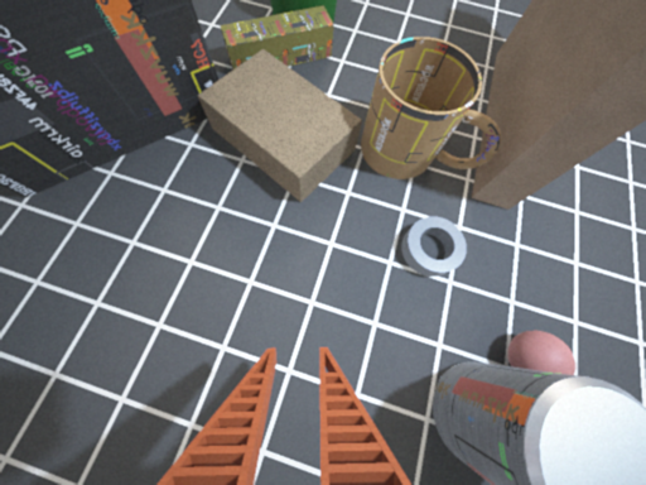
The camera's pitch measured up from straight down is 19 degrees.
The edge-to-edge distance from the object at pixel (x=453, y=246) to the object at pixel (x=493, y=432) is 7.5 cm.
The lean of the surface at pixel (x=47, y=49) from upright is 0 degrees.
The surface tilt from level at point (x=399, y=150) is 89 degrees.
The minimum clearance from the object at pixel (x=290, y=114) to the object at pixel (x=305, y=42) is 2.3 cm.
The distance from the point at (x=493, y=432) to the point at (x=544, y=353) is 9.4 cm.
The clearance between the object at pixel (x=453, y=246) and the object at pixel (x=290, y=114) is 9.9 cm.
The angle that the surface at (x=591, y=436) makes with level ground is 0 degrees.
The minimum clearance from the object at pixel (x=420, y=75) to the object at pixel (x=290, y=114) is 0.6 cm.
